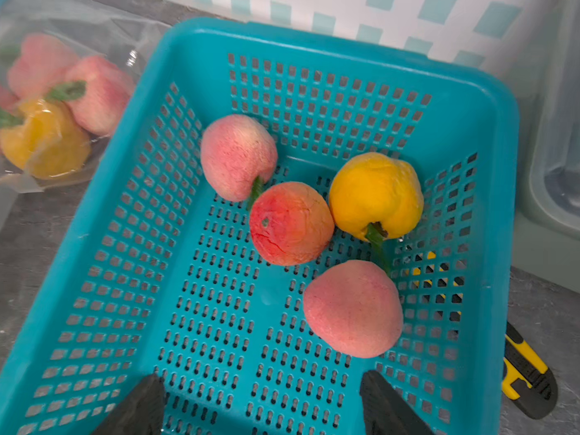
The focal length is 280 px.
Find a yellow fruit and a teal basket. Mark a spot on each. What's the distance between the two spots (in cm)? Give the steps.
Yellow fruit: at (376, 196), depth ≈ 21.6 cm
Teal basket: at (298, 39), depth ≈ 21.4 cm
Gap across the image ≈ 12.8 cm
Depth gap = 21.6 - 21.4 = 0.2 cm
Total distance = sqrt(gap across the image^2 + depth gap^2) = sqrt(12.8^2 + 0.2^2) = 12.8 cm
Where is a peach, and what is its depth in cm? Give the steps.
Pixel: (352, 308)
Edges: (319, 336), (394, 284)
Apparent size = sqrt((394 - 319)^2 + (336 - 284)^2) = 91 px
True size ≈ 6.6 cm
Depth = focal length * true size / apparent size = 280 * 6.6 / 91 = 20.3 cm
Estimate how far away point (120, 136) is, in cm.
20.1
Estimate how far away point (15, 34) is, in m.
0.288
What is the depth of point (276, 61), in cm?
22.8
